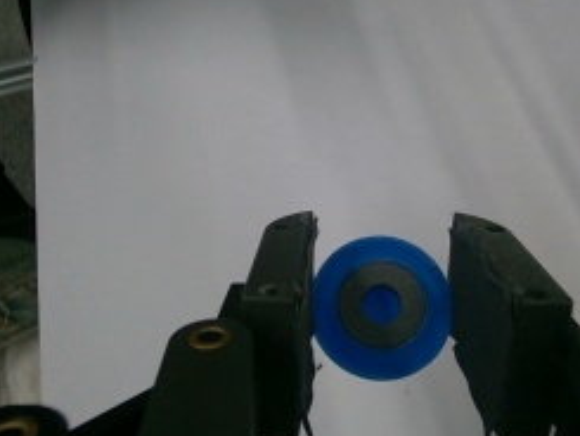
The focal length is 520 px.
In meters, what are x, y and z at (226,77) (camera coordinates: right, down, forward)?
(-0.030, -0.069, 0.253)

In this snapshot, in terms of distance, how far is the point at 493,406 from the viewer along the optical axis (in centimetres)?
7.3

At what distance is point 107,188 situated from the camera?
9.29 inches

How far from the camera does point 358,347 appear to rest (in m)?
0.08

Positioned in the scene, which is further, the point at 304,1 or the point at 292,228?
the point at 304,1

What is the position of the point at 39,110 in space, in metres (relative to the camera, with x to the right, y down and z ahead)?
(-0.122, -0.053, 0.261)

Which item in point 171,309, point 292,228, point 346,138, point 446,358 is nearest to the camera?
point 292,228

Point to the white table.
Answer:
(304, 74)

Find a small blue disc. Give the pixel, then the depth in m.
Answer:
(379,309), 0.084 m

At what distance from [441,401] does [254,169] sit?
121mm

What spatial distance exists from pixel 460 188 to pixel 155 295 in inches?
5.18

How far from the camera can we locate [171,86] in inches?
10.07

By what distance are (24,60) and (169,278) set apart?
3.863 ft

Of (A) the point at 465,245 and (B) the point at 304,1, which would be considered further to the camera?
(B) the point at 304,1

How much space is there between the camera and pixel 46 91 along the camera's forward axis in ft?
0.87

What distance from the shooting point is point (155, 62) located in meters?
0.26

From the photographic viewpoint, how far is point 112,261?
0.22 metres

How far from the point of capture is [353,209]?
0.698ft

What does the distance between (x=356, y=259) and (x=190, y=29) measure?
0.725 feet
